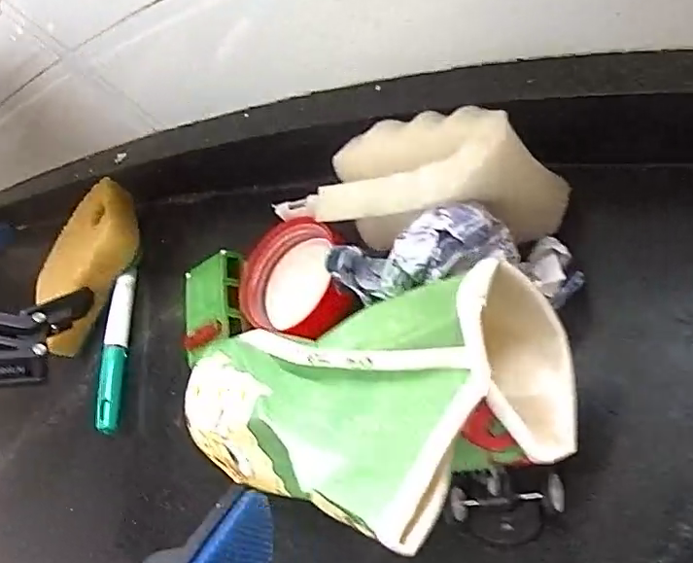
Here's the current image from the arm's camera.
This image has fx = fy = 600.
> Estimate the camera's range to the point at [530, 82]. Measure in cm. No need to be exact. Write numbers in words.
Eighteen centimetres
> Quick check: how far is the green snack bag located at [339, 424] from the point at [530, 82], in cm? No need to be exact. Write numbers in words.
Twelve centimetres
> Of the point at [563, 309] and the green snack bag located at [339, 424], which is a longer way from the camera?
The point at [563, 309]
